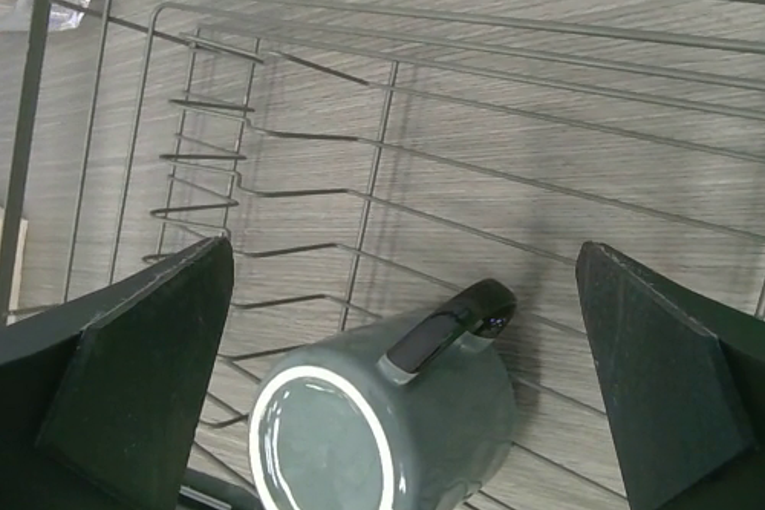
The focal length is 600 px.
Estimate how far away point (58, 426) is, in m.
0.078
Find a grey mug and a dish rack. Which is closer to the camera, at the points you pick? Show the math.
Grey mug: at (366, 429), depth ≈ 21.1 cm
Dish rack: at (533, 138), depth ≈ 29.7 cm
Comparison: 21.1 < 29.7
Closer to the camera: grey mug
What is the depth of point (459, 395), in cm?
24.0
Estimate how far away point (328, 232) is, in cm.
36.6
